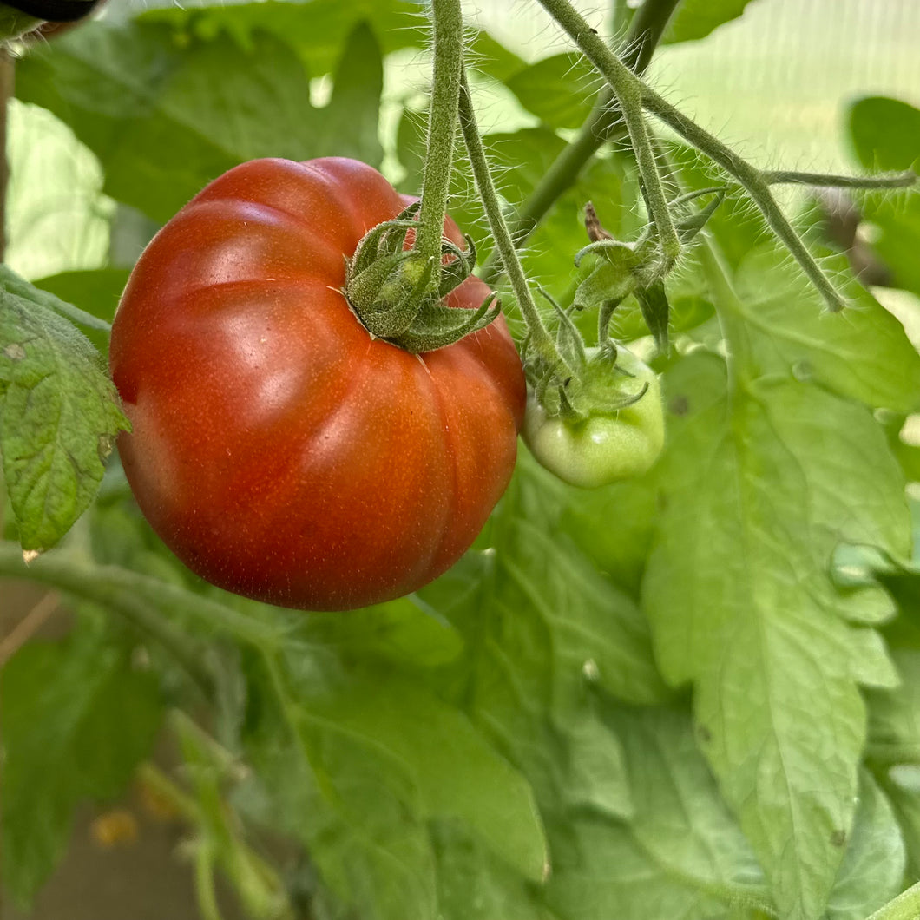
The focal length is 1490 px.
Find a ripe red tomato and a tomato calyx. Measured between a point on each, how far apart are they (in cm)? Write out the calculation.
Ripe red tomato: at (301, 400), depth ≈ 29.0 cm
Tomato calyx: at (412, 287), depth ≈ 29.7 cm
Offset across the image ≈ 3.1 cm
Depth offset = 29.7 − 29.0 = 0.7 cm
Total distance = √(offset across the image² + depth offset²) = √(3.1² + 0.7²) = 3.2 cm
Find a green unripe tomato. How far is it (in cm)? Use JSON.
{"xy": [601, 435], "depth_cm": 32.9}
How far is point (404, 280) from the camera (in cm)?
29.8
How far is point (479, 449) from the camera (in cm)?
31.0
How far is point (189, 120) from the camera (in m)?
0.43
